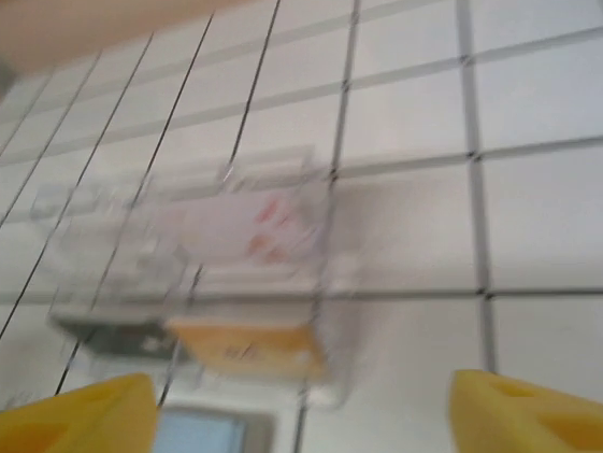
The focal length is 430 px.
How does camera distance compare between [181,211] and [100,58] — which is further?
[100,58]

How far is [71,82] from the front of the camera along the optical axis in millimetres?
616

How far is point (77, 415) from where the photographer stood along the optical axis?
0.229 feet

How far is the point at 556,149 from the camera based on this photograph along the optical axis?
0.268m

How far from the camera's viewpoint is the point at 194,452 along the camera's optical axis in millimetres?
239

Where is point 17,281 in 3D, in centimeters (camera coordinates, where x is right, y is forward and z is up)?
(-27.6, 40.2, -5.3)

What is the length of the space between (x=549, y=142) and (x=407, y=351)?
162mm

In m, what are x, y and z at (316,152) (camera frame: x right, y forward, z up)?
(0.012, 0.345, 0.060)

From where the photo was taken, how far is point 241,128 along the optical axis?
403 millimetres

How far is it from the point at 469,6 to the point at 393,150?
0.538 feet

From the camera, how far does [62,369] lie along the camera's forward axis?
0.320 m

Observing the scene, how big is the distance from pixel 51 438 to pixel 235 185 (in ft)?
0.972

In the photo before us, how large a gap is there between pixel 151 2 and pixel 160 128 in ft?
0.800

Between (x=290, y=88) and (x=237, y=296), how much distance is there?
0.212m

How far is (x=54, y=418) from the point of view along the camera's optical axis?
6.9 cm

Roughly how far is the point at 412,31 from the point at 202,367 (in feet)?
1.085

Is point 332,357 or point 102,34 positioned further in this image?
point 102,34

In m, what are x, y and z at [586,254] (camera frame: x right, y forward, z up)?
(0.152, 0.227, -0.015)

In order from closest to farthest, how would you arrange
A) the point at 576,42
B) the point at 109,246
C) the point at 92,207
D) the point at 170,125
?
the point at 576,42 < the point at 109,246 < the point at 92,207 < the point at 170,125

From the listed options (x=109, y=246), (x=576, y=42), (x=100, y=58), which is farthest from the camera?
(x=100, y=58)

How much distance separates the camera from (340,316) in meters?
0.260

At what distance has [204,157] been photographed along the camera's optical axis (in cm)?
39.7

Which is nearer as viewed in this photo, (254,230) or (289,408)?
(254,230)
